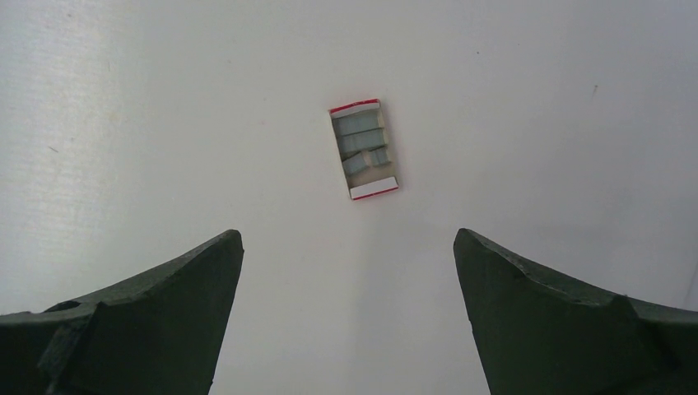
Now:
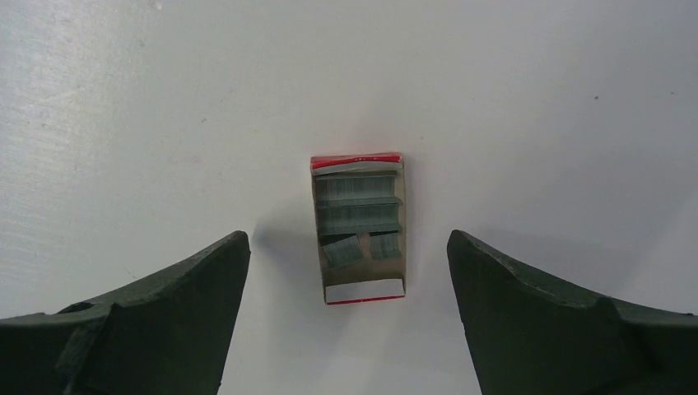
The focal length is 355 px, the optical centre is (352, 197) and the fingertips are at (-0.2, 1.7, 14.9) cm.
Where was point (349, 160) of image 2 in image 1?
[349, 105]
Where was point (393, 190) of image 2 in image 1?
[378, 121]
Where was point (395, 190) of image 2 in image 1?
[379, 121]
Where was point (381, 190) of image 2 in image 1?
[370, 121]
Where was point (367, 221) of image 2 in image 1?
[366, 142]
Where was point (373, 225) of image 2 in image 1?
[370, 144]
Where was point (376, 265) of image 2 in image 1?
[376, 170]
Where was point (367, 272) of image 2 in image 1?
[372, 175]
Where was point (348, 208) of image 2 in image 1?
[354, 135]
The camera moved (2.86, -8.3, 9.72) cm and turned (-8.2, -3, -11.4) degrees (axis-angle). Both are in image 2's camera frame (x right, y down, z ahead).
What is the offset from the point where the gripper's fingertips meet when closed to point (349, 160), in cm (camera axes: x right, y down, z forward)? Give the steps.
Same point in image 1: (349, 105)
Lens distortion: small
With the camera's turn undone = (349, 105) rotated by (8.2, 3, 11.4) degrees = (392, 52)
Parallax in y = 52 − 160 = -108 px
Pixels from centre = 52 − 197 = -145 px
Depth = (focal length × move down − pixels from centre × move ahead) / parallax = (355 × (-8.3) − (-145) × 9.72) / (-108) = (-2946.5 − (-1409.4)) / (-108) = -1537.1 / (-108) = 14.2 cm
Right of the camera = (x − centre x) × depth / focal length = (349 − 352) × 14.2 / 355 = -0.1 cm
Down from the camera = (y − centre y) × depth / focal length = (160 − 197) × 14.2 / 355 = -1.5 cm
Offset = (right, down, depth) − fingertips = (-0.1, -1.5, 14.2) − (-0.2, 1.7, 14.9) = (0.1, -3.2, -0.7) cm
Between the fingers? no
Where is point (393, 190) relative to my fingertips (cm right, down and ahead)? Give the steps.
Same point in image 1: (378, 121)
Lens distortion: small
With the camera's turn undone = (378, 121) rotated by (8.2, 3, 11.4) degrees = (419, 74)
Parallax in y = 74 − 190 = -116 px
Pixels from centre = 74 − 197 = -123 px
Depth = (focal length × move down − pixels from centre × move ahead) / parallax = (355 × (-8.3) − (-123) × 9.72) / (-116) = (-2946.5 − (-1195.56)) / (-116) = -1750.94 / (-116) = 15.1 cm
Right of the camera = (x − centre x) × depth / focal length = (393 − 352) × 15.1 / 355 = 1.7 cm
Down from the camera = (y − centre y) × depth / focal length = (190 − 197) × 15.1 / 355 = -0.3 cm
Offset = (right, down, depth) − fingertips = (1.7, -0.3, 15.1) − (-0.2, 1.7, 14.9) = (1.9, -2.0, 0.2) cm
Between the fingers? no
